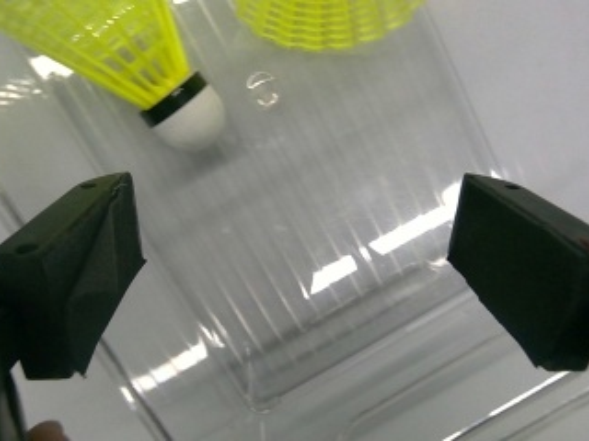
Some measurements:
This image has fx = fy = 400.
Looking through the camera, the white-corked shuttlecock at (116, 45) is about 12.0 centimeters away.
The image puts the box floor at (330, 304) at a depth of 18.4 centimeters.
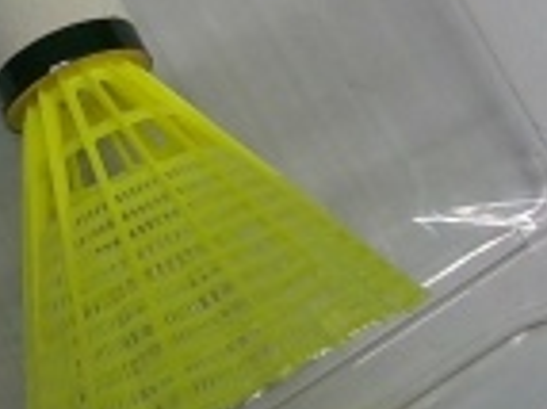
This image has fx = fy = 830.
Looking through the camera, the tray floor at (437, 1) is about 17.4 centimeters away.
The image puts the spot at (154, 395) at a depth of 10.2 centimeters.
